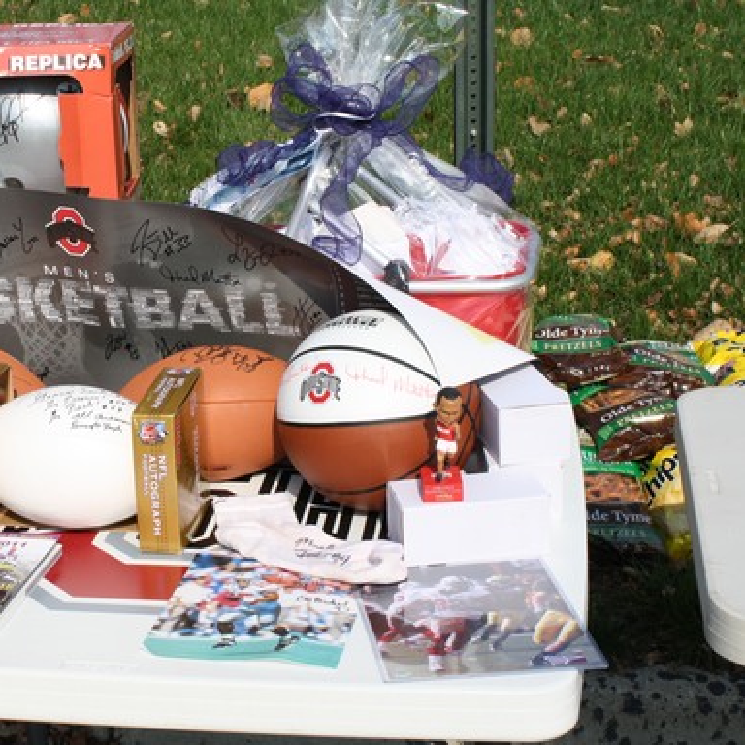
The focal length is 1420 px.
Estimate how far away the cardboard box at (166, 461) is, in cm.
192.7
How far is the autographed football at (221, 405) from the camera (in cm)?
217.0
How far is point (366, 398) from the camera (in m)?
1.997
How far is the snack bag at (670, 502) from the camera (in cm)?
303.9
